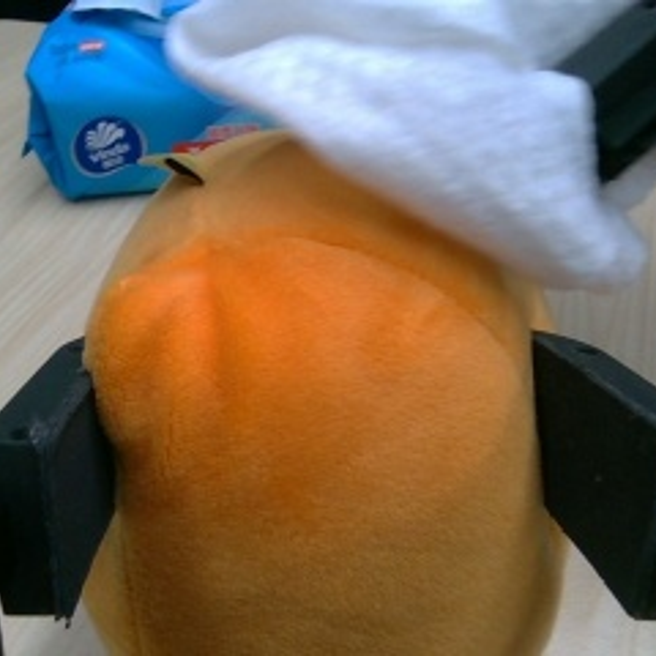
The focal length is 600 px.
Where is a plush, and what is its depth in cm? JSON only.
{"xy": [307, 356], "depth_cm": 7.5}
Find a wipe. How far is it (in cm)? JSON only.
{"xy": [414, 88], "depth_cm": 8.5}
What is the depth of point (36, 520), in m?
0.07
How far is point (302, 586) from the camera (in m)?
0.07
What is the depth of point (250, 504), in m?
0.08
